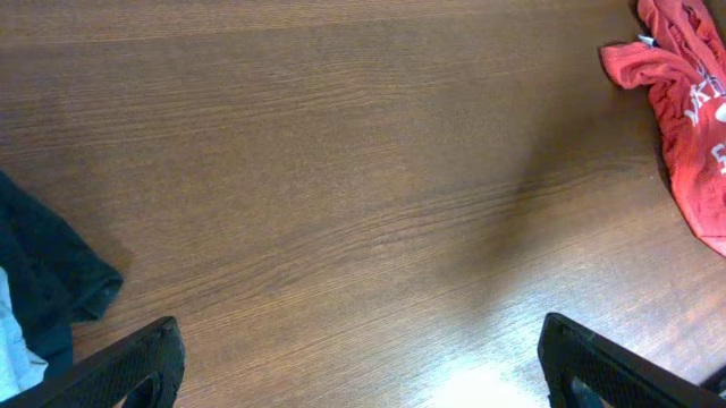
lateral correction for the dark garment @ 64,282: left
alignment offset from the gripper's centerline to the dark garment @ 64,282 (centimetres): left 22.8, down 10.3
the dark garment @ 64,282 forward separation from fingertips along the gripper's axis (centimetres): 15.1
